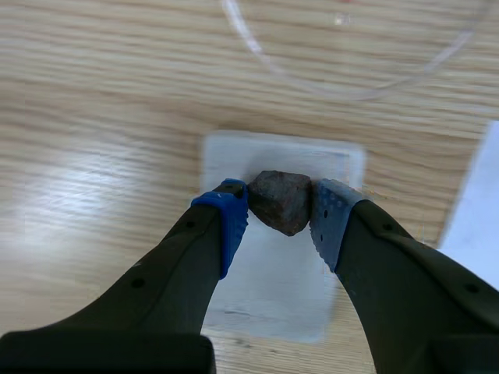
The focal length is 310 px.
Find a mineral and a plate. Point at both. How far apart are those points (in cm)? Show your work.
Mineral: pixel (282, 200), depth ≈ 12.9 cm
Plate: pixel (274, 300), depth ≈ 14.6 cm
Difference in the image plane ≈ 4.8 cm
Depth difference = 14.6 - 12.9 = 1.7 cm
Total distance = √(difference in the image plane² + depth difference²) = √(4.8² + 1.7²) = 5.1 cm
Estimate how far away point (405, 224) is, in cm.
13.7
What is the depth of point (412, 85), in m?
0.113
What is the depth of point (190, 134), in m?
0.131
